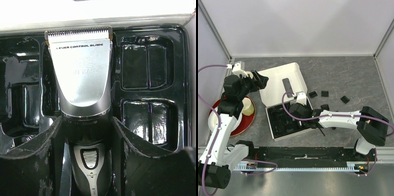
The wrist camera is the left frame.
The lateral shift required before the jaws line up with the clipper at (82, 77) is 3 mm left.
